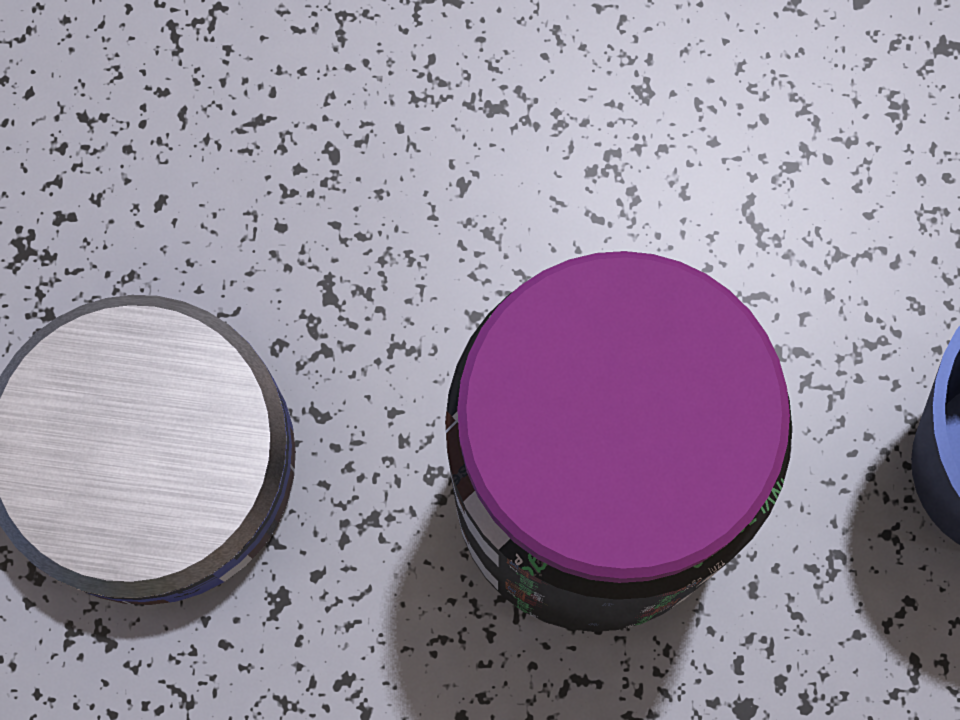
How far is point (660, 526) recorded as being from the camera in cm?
43.6

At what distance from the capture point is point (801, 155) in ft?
1.98

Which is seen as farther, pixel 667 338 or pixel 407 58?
pixel 407 58

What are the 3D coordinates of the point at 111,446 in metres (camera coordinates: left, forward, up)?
(0.101, 0.552, -0.024)

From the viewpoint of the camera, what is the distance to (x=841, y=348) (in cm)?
59.1

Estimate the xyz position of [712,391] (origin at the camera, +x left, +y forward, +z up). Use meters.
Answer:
(-0.051, 0.442, -0.007)

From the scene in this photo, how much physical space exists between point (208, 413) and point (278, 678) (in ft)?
0.27

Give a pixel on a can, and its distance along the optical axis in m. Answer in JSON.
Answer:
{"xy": [142, 450], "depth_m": 0.551}

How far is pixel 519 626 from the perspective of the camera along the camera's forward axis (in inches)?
22.67

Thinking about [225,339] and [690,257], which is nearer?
[225,339]

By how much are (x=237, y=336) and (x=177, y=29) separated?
0.11m

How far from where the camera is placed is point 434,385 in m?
0.59

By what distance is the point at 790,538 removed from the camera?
1.904ft

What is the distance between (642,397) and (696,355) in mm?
15

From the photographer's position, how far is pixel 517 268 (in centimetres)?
59.6

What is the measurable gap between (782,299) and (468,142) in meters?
0.10

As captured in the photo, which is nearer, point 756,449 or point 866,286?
point 756,449

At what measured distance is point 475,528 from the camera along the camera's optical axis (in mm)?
471
